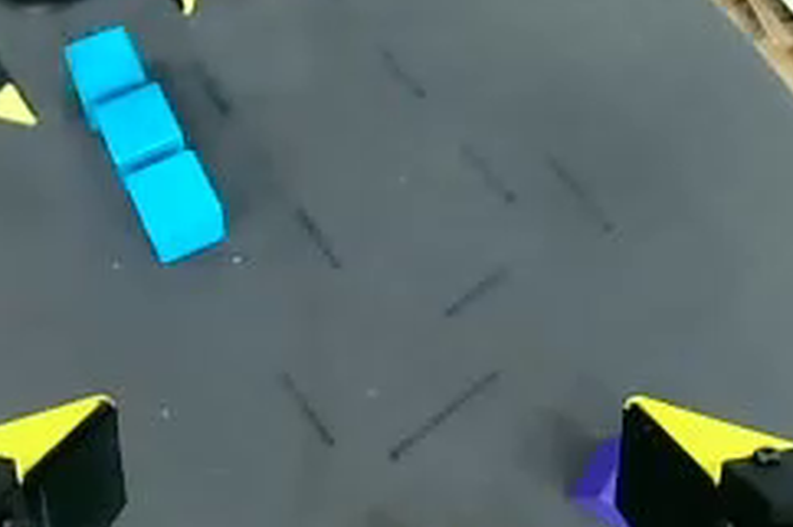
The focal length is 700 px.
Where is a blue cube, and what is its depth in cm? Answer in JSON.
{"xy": [172, 198], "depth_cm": 25.8}
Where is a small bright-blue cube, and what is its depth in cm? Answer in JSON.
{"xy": [135, 126], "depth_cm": 27.0}
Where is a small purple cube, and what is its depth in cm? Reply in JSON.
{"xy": [594, 492], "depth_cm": 24.2}
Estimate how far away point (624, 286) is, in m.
0.30
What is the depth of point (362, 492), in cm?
24.7
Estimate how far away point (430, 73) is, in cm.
33.9
